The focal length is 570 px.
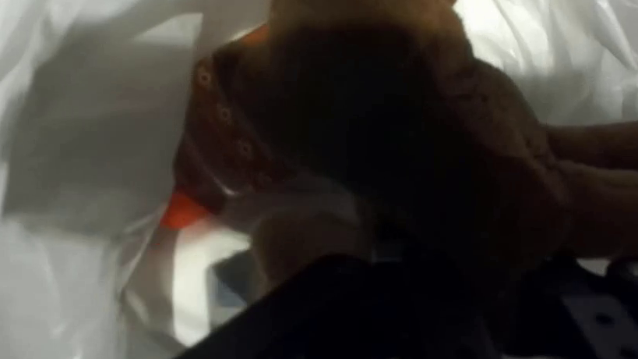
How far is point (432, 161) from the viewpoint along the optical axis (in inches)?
4.46

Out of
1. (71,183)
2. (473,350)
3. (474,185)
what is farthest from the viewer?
(71,183)

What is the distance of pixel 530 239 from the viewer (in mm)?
112

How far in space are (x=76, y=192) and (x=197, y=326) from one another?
0.065 m

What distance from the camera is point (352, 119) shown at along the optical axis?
11.6 centimetres

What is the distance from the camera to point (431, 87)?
0.370ft

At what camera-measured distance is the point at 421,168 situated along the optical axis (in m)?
0.114

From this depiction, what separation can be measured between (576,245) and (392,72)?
0.171ft

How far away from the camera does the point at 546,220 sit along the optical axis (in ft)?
0.363

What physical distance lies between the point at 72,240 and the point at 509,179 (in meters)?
0.164

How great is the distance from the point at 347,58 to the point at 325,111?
0.038ft

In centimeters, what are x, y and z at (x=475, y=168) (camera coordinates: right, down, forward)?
(3.1, -0.2, 11.2)

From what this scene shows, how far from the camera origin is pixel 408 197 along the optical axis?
0.378ft

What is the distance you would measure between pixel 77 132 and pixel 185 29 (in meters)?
0.056

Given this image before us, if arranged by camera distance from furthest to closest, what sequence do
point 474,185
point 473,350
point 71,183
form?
point 71,183 → point 474,185 → point 473,350

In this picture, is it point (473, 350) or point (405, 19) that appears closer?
point (473, 350)

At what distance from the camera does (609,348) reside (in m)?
0.089

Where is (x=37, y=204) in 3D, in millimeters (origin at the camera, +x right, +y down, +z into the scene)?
(-101, 9, 213)

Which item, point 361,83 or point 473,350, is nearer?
point 473,350

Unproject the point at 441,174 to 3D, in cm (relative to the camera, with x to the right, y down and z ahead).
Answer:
(2.4, -0.1, 11.3)

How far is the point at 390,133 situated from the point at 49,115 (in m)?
0.147

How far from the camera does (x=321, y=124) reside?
0.117 meters

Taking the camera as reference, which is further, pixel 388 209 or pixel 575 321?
pixel 388 209
